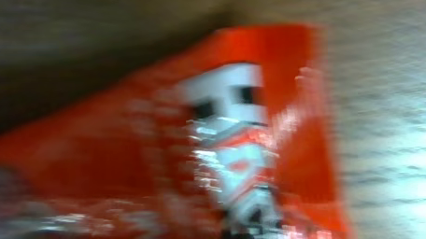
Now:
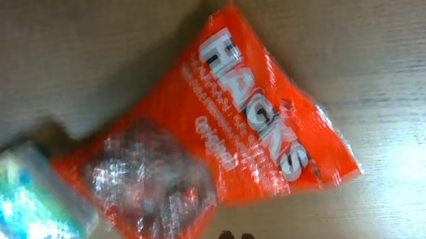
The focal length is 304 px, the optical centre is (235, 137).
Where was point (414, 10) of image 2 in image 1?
out of view
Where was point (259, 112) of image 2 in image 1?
[259, 219]
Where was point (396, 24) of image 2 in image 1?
out of view
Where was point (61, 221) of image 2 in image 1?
out of view
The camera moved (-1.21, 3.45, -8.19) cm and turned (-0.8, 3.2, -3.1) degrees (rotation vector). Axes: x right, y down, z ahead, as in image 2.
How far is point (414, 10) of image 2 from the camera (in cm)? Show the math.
In image 1: out of view, so can't triangulate
Depth: about 15.6 cm
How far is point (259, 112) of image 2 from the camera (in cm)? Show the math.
In image 1: (259, 219)
Lens distortion: small
Without the rotation = (259, 219) rotated by (0.8, -3.2, 3.1) degrees = (238, 215)
Parallax in y = 215 - 112 = 103 px
Pixels from centre = 215 - 137 = 78 px
Depth = (focal length * move down - pixels from centre * move ahead) / parallax = (304 * 3.45 - 78 * (-8.19)) / 103 = (1048.8 - (-638.82)) / 103 = 1687.62 / 103 = 16.4 cm
